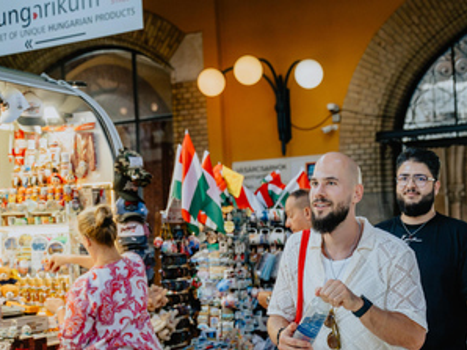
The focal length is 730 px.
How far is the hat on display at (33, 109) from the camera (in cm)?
516.0
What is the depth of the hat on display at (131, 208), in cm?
503.1
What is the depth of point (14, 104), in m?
4.746
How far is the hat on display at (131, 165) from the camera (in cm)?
508.2
